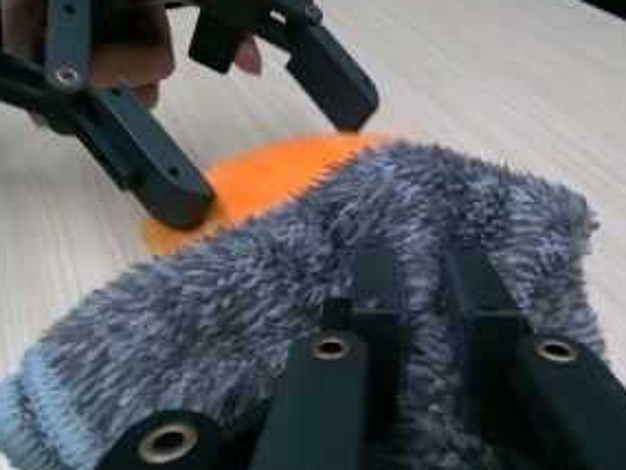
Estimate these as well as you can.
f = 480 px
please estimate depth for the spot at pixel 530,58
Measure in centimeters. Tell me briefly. 40.3 centimeters.
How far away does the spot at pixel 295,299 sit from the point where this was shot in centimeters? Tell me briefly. It's 9.2 centimeters away.
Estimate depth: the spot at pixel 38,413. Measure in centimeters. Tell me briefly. 8.5 centimeters from the camera.
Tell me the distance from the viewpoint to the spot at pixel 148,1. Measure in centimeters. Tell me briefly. Depth: 18.7 centimeters.
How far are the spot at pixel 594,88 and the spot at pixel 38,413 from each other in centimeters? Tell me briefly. About 41.9 centimeters, straight-line.
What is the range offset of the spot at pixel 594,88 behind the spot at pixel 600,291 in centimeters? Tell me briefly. Something like 14.0 centimeters.
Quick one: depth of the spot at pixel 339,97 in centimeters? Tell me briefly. 19.3 centimeters, roughly.
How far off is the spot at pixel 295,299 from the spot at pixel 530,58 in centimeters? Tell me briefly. They're about 40.5 centimeters apart.
